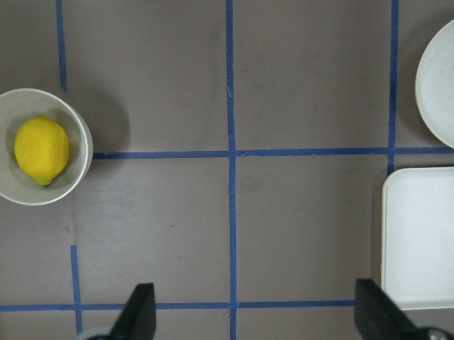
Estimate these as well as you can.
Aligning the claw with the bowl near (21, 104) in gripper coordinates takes 11.6 inches left and 4.6 inches up.
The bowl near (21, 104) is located 17.0 inches from the end effector's fingertips.
